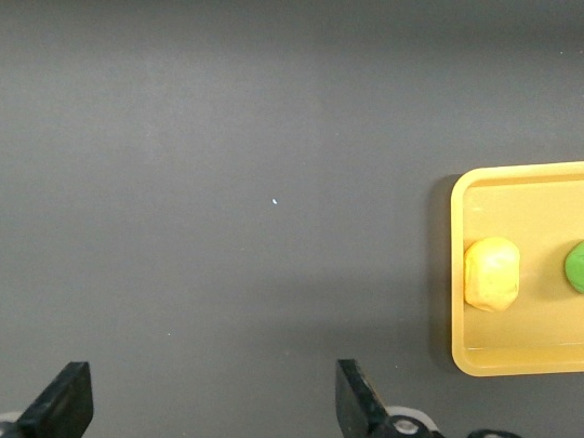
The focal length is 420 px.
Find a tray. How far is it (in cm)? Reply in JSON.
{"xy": [530, 206], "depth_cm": 53.1}
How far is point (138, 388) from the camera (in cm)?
57.4
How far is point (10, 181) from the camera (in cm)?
54.6
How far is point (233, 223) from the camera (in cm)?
54.5
